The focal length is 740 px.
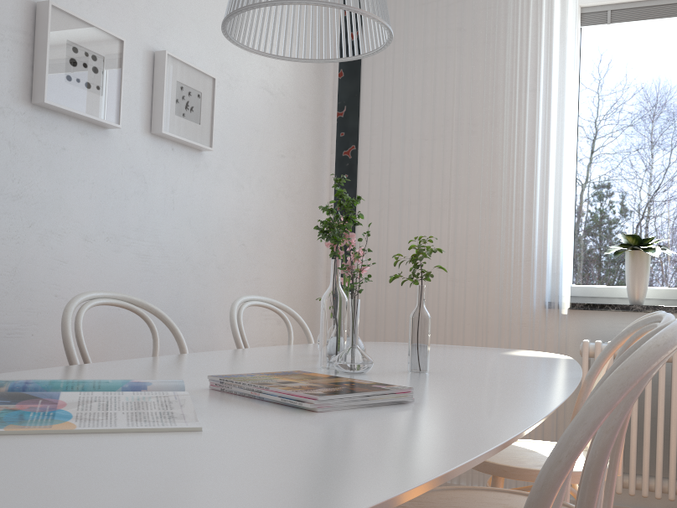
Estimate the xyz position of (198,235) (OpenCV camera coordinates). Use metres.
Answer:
(-0.51, -0.07, 2.74)

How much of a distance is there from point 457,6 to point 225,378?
287 cm

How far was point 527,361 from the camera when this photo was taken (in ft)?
6.41

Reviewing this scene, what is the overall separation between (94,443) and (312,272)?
2.92 meters

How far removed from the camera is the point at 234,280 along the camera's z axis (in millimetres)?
2969

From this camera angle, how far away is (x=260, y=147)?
316 centimetres

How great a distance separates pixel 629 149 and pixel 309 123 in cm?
152

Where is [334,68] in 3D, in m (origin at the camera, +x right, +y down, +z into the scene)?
(-0.02, -0.95, 3.87)

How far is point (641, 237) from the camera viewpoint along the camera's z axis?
3.48 metres

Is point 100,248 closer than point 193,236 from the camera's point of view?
Yes

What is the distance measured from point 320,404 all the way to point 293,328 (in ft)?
8.16

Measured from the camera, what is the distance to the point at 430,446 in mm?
786

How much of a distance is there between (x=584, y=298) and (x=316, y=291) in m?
1.29

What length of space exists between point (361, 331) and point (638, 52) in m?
1.86

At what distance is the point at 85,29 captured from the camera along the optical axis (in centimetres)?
212

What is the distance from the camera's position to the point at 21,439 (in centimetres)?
74

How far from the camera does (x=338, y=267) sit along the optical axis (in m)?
1.53

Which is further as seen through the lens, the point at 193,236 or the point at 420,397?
the point at 193,236

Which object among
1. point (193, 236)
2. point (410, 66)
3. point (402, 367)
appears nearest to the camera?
point (402, 367)

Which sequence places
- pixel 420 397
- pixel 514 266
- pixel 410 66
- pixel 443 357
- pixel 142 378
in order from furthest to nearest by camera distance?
pixel 410 66
pixel 514 266
pixel 443 357
pixel 142 378
pixel 420 397

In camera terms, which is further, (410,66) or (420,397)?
(410,66)

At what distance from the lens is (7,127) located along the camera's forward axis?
75.9 inches

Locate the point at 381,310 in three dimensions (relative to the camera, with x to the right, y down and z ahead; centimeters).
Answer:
(21, 28, 361)
